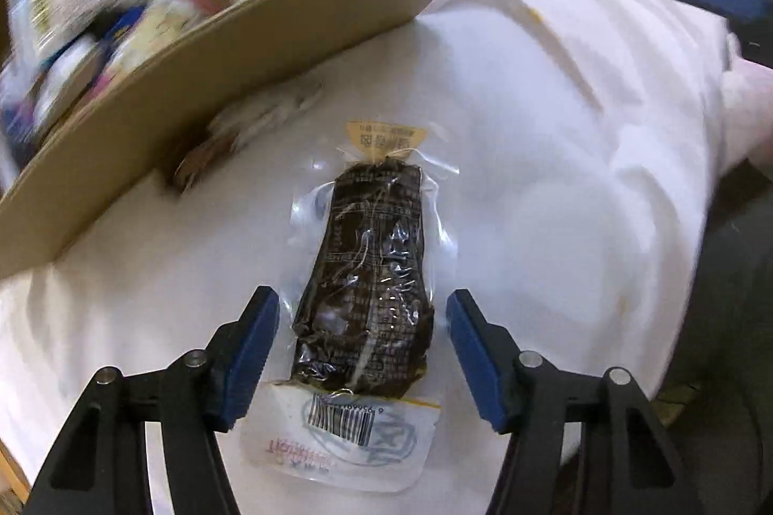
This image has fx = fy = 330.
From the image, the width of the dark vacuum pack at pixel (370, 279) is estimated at 0.043 m.
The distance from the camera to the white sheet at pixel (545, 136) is 0.153 m.
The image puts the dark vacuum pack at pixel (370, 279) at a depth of 0.118 m.
